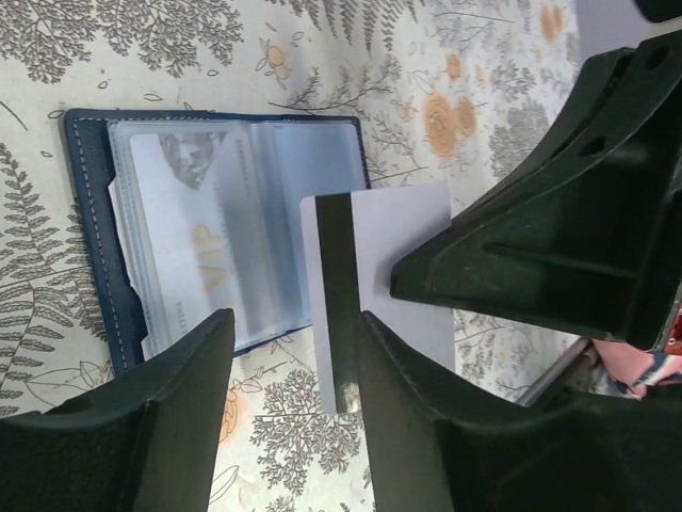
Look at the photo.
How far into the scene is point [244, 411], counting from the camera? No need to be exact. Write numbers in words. Eight inches
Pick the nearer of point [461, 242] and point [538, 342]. Point [461, 242]
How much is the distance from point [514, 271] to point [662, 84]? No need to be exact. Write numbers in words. Three inches
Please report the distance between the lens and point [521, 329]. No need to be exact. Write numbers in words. Seventeen inches
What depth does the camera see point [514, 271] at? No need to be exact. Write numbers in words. Seven inches
